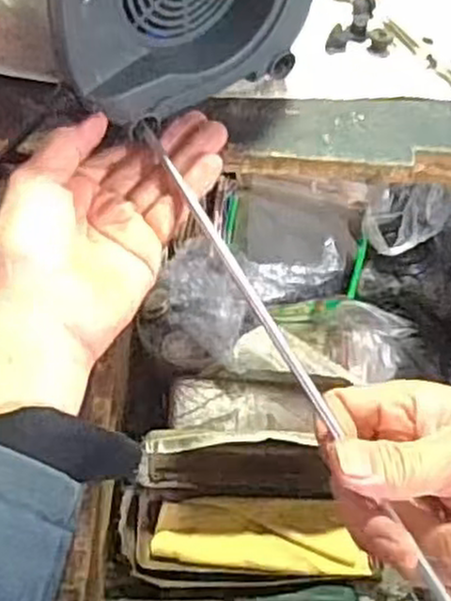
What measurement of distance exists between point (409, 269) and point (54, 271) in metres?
0.32

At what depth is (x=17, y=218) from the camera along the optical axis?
1.132 feet

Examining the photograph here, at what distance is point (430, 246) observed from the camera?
0.58 m

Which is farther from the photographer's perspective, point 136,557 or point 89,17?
point 136,557

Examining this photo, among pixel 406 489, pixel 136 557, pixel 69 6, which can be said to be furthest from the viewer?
pixel 136 557

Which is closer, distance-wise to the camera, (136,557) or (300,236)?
(136,557)

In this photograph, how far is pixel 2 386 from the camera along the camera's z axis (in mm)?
337

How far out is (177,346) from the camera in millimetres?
528

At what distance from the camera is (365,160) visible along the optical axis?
1.460 feet

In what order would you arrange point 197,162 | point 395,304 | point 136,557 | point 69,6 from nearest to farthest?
1. point 69,6
2. point 197,162
3. point 136,557
4. point 395,304

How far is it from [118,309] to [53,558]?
0.11 meters

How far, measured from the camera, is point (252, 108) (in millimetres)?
467

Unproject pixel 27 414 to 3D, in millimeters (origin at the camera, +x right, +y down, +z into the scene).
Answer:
(-88, 50, 335)

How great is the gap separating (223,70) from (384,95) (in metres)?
0.12

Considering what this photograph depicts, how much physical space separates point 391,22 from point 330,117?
4.10 inches

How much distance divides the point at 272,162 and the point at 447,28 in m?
0.18

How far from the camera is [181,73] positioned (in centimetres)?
41.1

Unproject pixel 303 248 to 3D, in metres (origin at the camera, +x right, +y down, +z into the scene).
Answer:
(0.059, -0.041, 0.570)

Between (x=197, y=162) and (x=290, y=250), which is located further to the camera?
(x=290, y=250)

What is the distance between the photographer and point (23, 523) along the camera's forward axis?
0.33m

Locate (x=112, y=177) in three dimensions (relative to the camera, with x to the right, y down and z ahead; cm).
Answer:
(-6.5, -7.1, 41.5)

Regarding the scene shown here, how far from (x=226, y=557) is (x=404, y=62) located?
341 millimetres

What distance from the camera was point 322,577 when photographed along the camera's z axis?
0.49 metres
